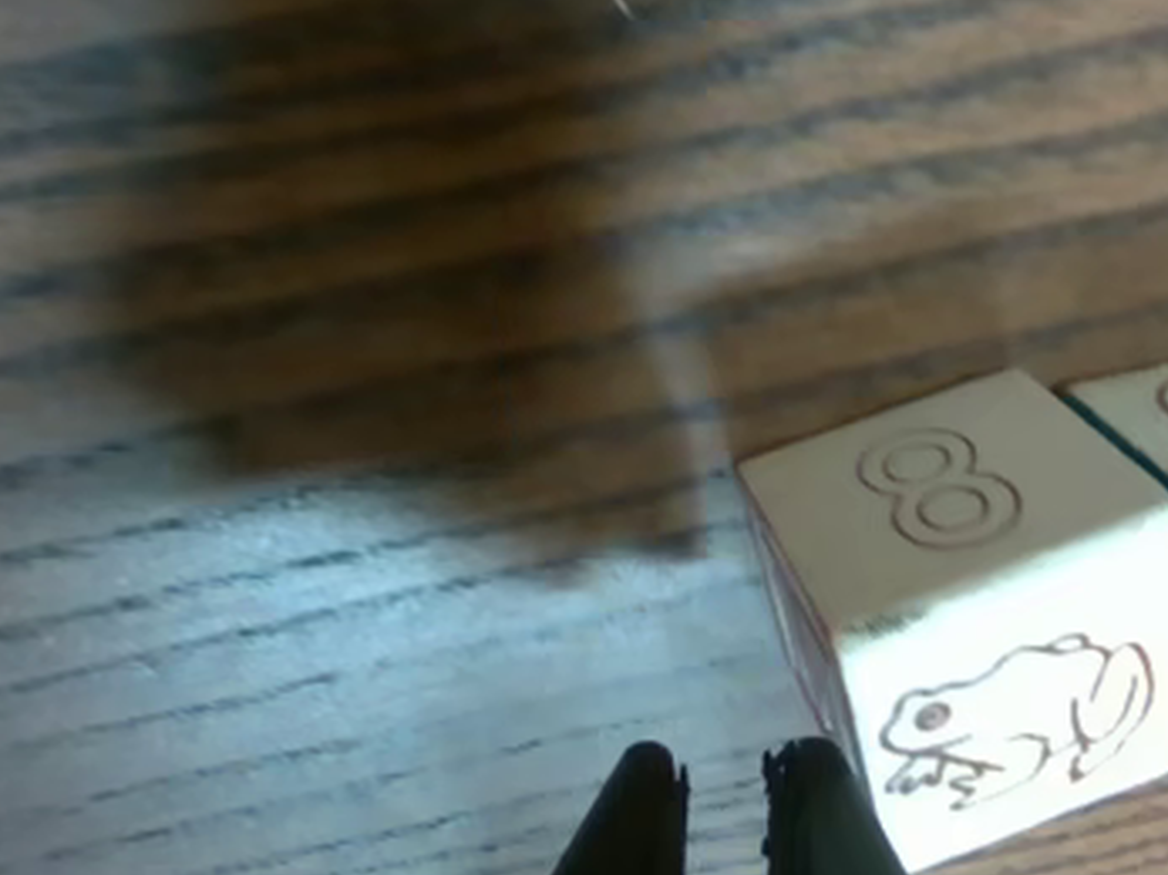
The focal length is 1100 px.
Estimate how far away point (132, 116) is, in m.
0.083
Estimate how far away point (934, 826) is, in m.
0.090
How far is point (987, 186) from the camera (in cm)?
10.2
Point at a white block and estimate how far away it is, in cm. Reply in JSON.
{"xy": [971, 540], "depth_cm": 9.0}
